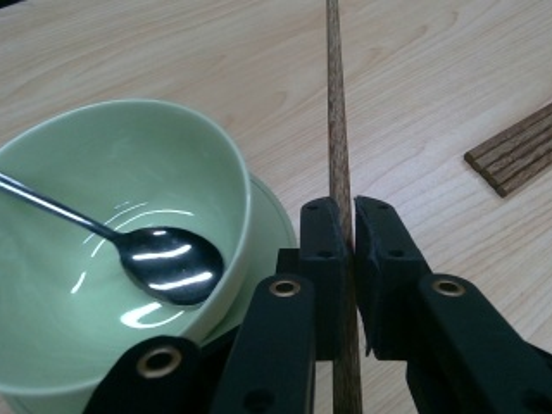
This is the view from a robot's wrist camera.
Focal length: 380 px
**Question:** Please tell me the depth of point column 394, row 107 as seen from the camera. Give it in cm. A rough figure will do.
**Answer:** 25 cm

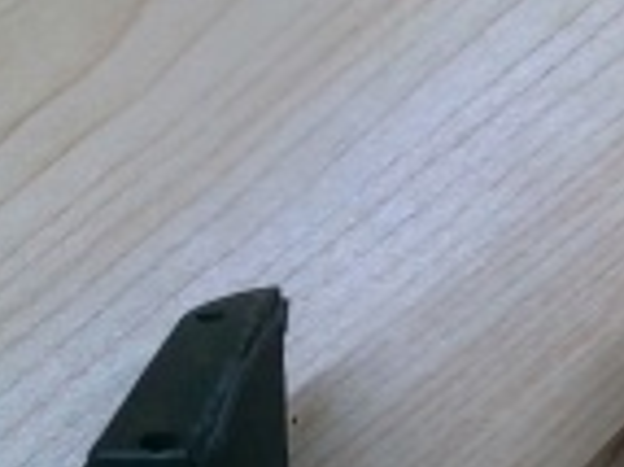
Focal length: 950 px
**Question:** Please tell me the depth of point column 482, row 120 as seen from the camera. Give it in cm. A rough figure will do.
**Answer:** 13 cm

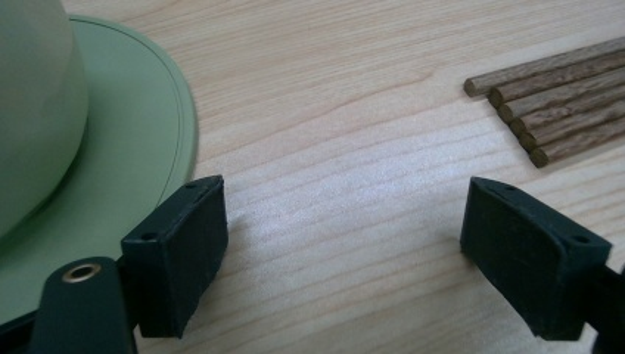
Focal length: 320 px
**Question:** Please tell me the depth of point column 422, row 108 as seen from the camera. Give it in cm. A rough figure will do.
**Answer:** 13 cm

